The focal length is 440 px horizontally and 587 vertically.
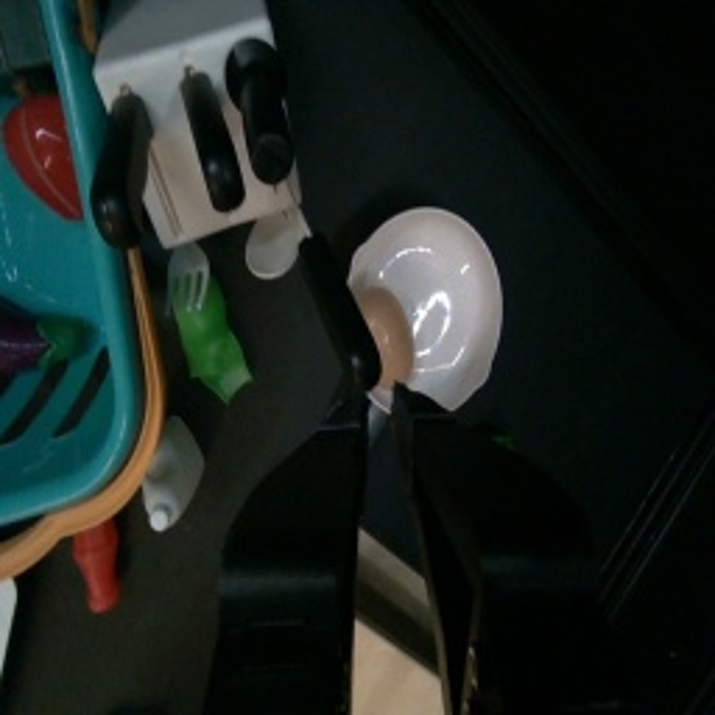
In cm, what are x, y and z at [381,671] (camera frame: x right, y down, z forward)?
(1.3, 14.3, 26.4)

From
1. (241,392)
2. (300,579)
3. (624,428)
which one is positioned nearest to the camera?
(300,579)

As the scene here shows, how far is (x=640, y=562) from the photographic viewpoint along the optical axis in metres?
0.40

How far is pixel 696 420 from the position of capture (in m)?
0.39

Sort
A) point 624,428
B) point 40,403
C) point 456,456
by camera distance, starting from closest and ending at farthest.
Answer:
point 456,456 < point 40,403 < point 624,428

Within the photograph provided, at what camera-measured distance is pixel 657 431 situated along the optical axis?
1.271ft

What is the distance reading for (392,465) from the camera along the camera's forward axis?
0.35m

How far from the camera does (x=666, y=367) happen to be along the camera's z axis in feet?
1.24

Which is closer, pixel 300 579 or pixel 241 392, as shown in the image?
pixel 300 579

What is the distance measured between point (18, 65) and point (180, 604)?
0.954ft

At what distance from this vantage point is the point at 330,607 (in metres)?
0.07

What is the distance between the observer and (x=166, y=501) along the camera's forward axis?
270 mm

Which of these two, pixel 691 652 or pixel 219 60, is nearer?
pixel 219 60

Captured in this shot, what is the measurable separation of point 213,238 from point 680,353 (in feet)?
1.28

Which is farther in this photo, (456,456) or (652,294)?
(652,294)

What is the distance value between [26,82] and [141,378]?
0.15 metres

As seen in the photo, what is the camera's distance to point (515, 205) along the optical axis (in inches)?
13.06

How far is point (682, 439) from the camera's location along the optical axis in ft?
1.29

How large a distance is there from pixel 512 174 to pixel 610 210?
8.0 centimetres

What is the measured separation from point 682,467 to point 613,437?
76 mm

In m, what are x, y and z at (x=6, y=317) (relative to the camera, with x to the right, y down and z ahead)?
(-0.217, -0.018, 0.267)

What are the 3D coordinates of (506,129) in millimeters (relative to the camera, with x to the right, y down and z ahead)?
(108, -124, 320)

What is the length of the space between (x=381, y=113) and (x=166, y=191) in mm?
169
